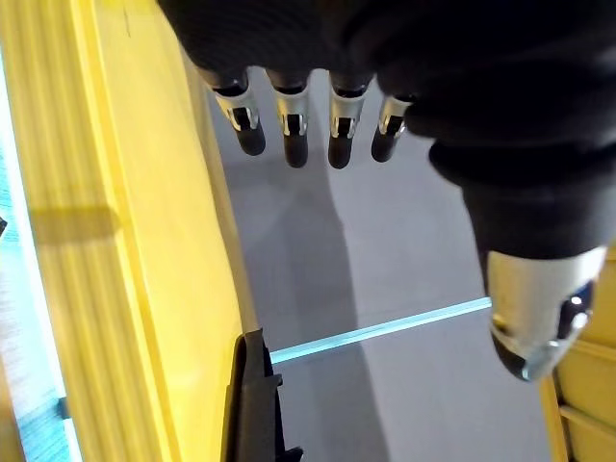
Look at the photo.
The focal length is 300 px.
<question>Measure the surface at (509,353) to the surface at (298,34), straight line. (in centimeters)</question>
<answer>9.7</answer>
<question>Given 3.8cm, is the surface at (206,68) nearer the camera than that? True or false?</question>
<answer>false</answer>
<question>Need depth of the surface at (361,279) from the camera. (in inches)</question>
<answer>32.8</answer>
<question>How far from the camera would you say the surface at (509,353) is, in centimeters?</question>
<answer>8.5</answer>
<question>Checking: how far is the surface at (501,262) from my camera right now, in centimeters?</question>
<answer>6.9</answer>
